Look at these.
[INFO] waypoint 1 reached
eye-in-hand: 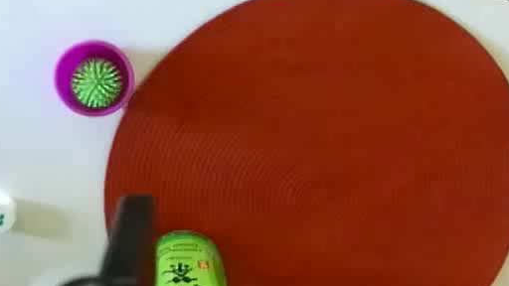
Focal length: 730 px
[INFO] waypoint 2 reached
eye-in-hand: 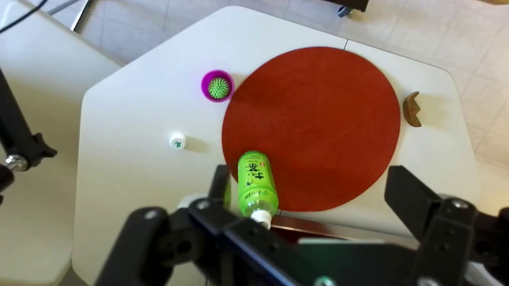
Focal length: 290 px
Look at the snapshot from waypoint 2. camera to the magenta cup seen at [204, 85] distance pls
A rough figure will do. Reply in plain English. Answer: Its depth is about 0.52 metres.
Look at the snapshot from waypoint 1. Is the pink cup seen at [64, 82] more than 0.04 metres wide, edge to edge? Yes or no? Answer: Yes.
